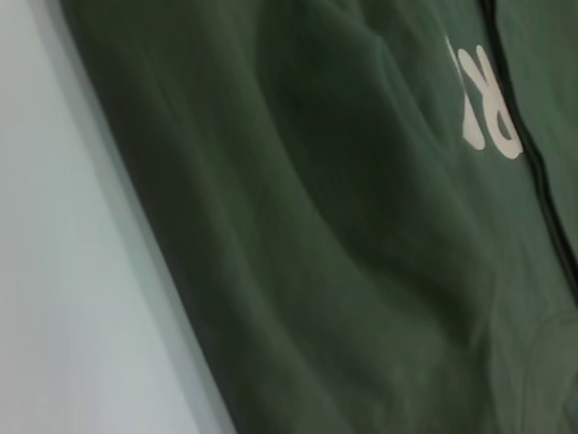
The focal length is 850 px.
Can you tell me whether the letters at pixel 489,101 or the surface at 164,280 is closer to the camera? surface at 164,280
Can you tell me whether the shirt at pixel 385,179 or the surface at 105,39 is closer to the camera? surface at 105,39
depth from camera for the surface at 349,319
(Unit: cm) 20.4
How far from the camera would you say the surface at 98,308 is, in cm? 15.8
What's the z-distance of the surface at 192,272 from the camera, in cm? 17.5
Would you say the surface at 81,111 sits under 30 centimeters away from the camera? Yes.
